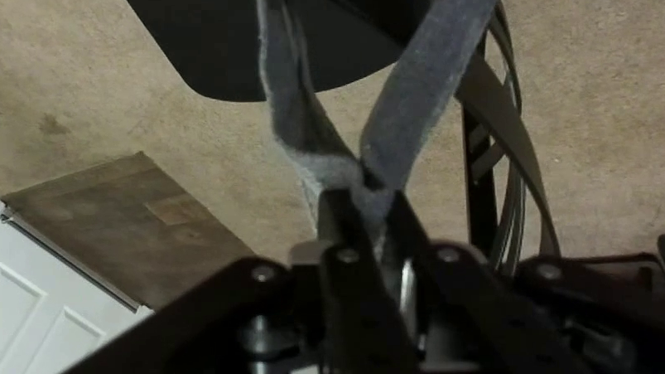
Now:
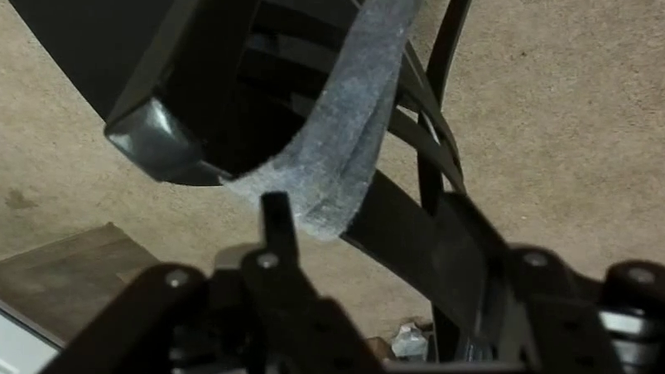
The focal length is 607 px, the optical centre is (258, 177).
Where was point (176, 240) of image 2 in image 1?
[204, 172]
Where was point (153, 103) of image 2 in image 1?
out of view
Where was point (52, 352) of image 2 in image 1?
[79, 278]
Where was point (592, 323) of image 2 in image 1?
on the gripper
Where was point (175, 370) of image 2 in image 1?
on the gripper
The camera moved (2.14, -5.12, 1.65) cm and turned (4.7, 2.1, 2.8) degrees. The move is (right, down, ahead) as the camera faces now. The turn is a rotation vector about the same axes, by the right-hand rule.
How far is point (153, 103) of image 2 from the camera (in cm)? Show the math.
Same point in image 1: out of view, so can't triangulate
Depth by eye ≈ 17.2 cm
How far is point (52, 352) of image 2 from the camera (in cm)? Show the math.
Same point in image 1: (79, 278)
Lens distortion: small
Without the rotation = (79, 278) rotated by (-4.7, -2.1, -2.8) degrees = (58, 341)
Disparity in y = 341 - 352 = -11 px
Pixels from centre = 341 - 177 = 164 px
Depth = (focal length × move down - pixels from centre × move ahead) / disparity = (607 × (-5.12) - 164 × 1.65) / (-11) = (-3107.84 - 270.6) / (-11) = -3378.44 / (-11) = 307.1 cm
